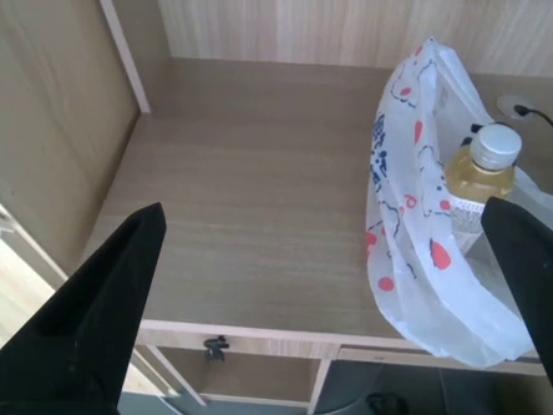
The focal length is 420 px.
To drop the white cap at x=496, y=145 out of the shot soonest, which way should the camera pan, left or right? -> left
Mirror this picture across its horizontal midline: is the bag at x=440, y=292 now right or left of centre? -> right
